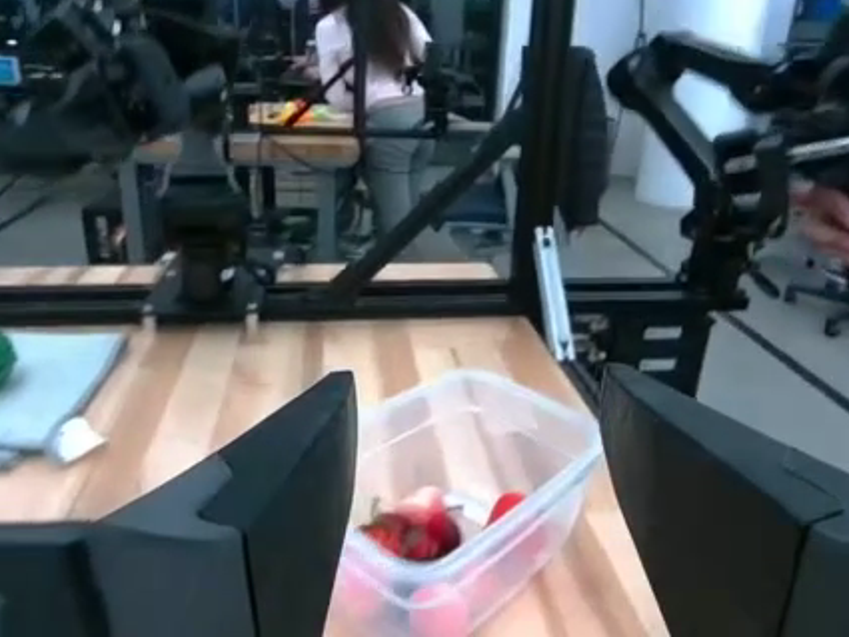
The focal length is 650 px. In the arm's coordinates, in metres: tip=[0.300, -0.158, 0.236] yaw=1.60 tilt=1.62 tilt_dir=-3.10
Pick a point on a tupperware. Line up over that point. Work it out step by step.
Tupperware: at (514, 442)
Where the gripper would land: below the image
Gap right in the image ~ 0.067 m
Gap up in the image ~ 0.286 m
Image right, in the arm's axes = (cos(yaw), sin(yaw)) = (cos(1.60), sin(1.60)) = (-0.029, 1.000)
Image up, in the arm's axes = (-sin(yaw), cos(yaw)) = (-1.000, -0.029)
Move = gap right * image right + gap up * image up = 0.067 * (-0.029, 1.000) + 0.286 * (-1.000, -0.029) = (-0.288, 0.059) m
Target = tip + move = (0.300, -0.158) + (-0.288, 0.059) = (0.012, -0.099) m
Length of the move = sqrt((-0.288)**2 + 0.059**2) = 0.294 m
Lined up to begin with (within 0.02 m)? 0.294 >= 0.02, so no
